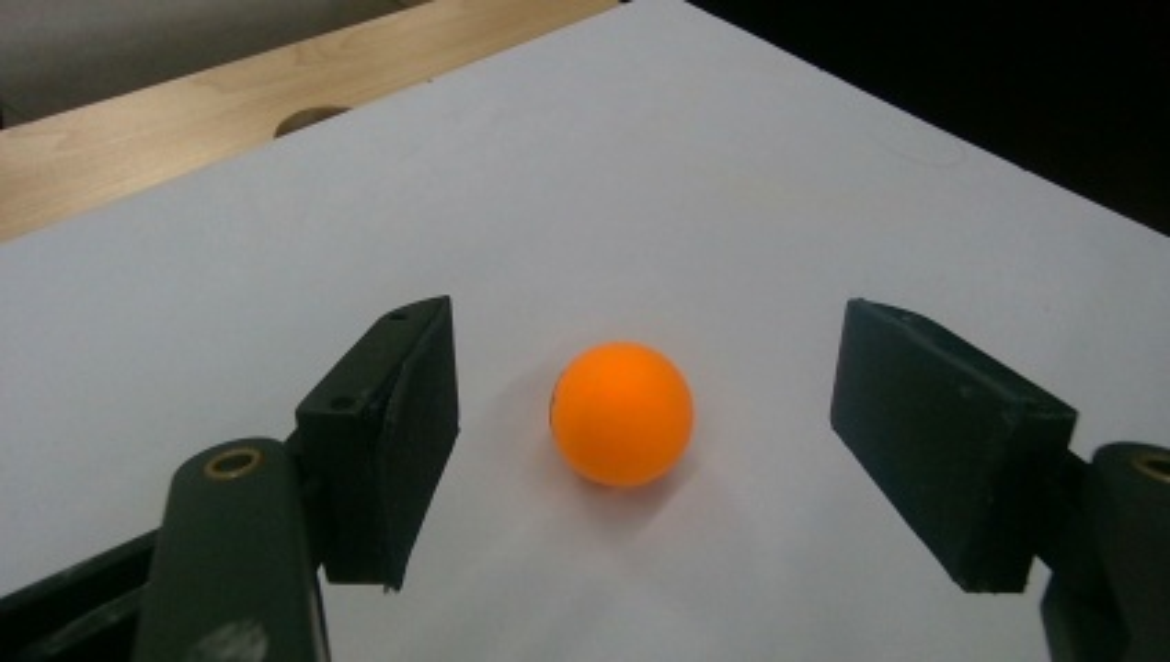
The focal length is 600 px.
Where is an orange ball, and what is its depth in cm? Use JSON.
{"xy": [622, 412], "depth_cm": 15.5}
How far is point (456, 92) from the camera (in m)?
0.295
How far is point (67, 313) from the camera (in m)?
0.190
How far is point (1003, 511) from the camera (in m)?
0.072
